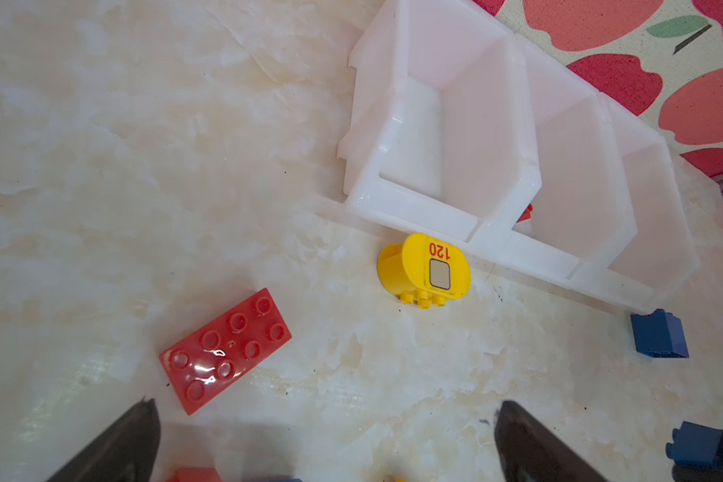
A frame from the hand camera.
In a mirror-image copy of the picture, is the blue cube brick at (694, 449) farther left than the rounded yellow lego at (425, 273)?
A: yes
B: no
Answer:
A
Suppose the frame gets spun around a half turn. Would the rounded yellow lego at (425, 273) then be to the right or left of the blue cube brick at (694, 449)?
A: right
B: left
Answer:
A
